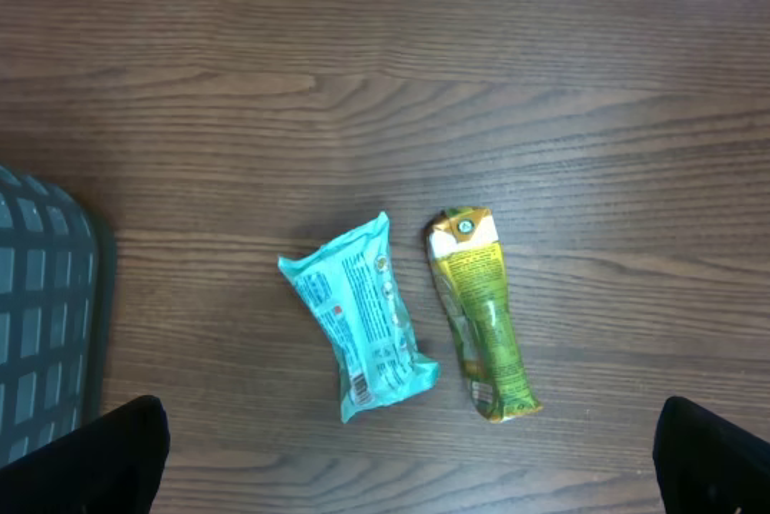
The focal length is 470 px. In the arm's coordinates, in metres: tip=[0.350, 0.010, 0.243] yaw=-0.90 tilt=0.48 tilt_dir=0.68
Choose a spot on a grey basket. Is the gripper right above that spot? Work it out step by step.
Grey basket: at (20, 234)
Spot straight below the gripper: (403, 316)
Gap right in the picture ~ -0.196 m
Gap up in the picture ~ 0.049 m
Picture right, in the arm's axes = (cos(yaw), sin(yaw)) = (cos(-0.90), sin(-0.90)) = (0.622, -0.783)
Picture up, in the arm's axes = (-sin(yaw), cos(yaw)) = (0.783, 0.622)
Move = gap right * picture right + gap up * picture up = -0.196 * (0.622, -0.783) + 0.049 * (0.783, 0.622) = (-0.084, 0.184) m
Goal = tip + move = (0.350, 0.010) + (-0.084, 0.184) = (0.266, 0.194) m
Distance to move = sqrt((-0.084)**2 + 0.184**2) = 0.202 m
Lined up (within 0.02 m)? 0.202 >= 0.02, so no
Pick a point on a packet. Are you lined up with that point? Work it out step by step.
Packet: at (341, 279)
Spot straight below the gripper: (403, 316)
Gap right in the picture ~ -0.042 m
Gap up in the picture ~ 0.024 m
Picture right, in the arm's axes = (cos(yaw), sin(yaw)) = (cos(-0.90), sin(-0.90)) = (0.622, -0.783)
Picture up, in the arm's axes = (-sin(yaw), cos(yaw)) = (0.783, 0.622)
Move = gap right * picture right + gap up * picture up = -0.042 * (0.622, -0.783) + 0.024 * (0.783, 0.622) = (-0.007, 0.048) m
Goal = tip + move = (0.350, 0.010) + (-0.007, 0.048) = (0.343, 0.058) m
Distance to move = sqrt((-0.007)**2 + 0.048**2) = 0.049 m
Lined up (within 0.02 m)? 0.049 >= 0.02, so no
